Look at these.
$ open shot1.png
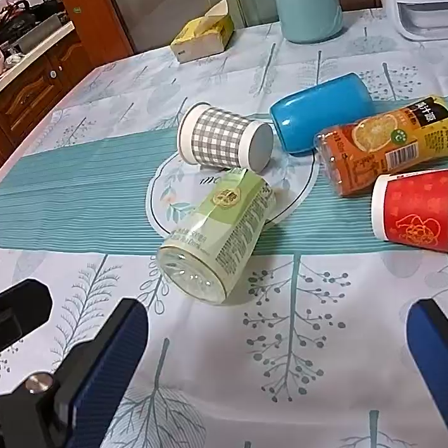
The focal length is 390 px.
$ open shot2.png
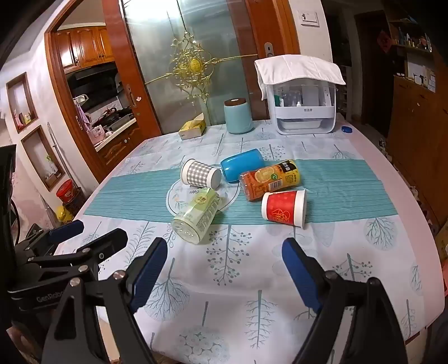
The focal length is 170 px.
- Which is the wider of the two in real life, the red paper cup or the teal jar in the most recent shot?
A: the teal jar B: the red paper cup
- A
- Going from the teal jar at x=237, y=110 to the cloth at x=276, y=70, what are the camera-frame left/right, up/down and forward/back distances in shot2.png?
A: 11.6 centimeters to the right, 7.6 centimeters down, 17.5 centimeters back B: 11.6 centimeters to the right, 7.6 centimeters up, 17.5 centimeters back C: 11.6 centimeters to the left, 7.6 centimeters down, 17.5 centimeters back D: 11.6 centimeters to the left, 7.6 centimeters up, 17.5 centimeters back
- B
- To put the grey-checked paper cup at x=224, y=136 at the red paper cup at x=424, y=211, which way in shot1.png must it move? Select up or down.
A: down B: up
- A
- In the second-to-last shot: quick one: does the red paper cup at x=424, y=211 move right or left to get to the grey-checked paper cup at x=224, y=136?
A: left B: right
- A
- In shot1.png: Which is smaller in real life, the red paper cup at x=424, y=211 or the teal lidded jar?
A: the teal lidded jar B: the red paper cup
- B
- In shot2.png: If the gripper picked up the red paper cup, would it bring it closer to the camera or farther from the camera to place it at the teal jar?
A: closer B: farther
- B
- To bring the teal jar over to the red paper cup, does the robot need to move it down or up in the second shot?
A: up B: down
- B
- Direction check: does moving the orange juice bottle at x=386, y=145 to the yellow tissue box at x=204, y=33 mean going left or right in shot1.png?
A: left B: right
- A
